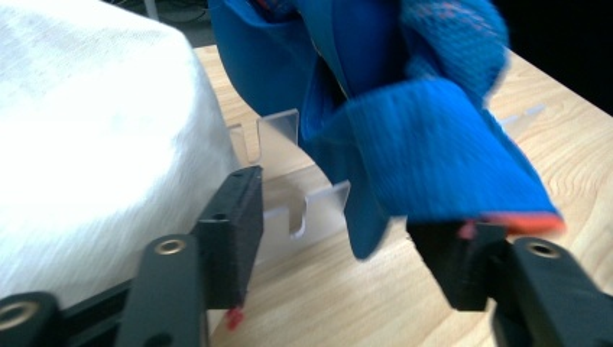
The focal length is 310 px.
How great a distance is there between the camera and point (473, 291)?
7.8 cm
